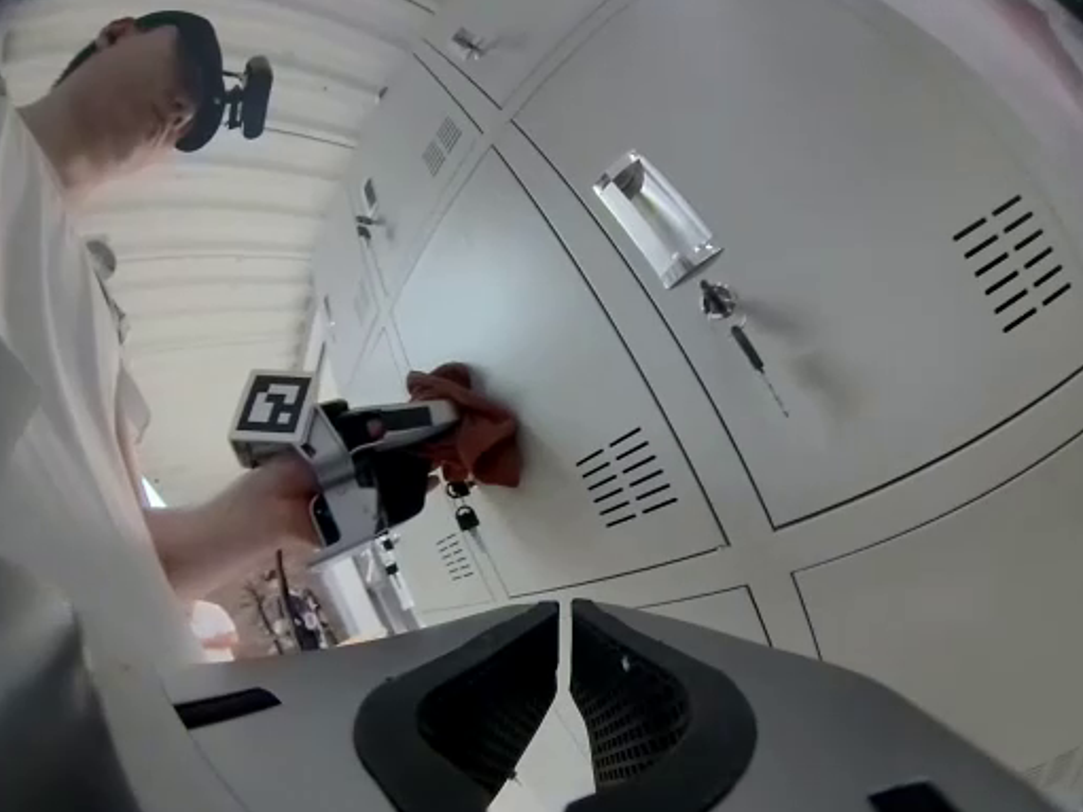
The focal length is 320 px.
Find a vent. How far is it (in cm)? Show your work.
Position in the image: (626, 484)
Edge pixels: (607, 445), (641, 513)
Size in pixels = sqrt((641 - 607)^2 + (513 - 445)^2) = 76 px
Real size: about 5.7 cm
Distance = focal length * real size / size in pixels = 320 * 5.7 / 76 = 24.0 cm
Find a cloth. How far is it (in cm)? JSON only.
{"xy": [480, 450], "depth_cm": 28.1}
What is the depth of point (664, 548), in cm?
22.1
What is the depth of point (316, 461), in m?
0.198
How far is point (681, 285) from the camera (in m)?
0.181
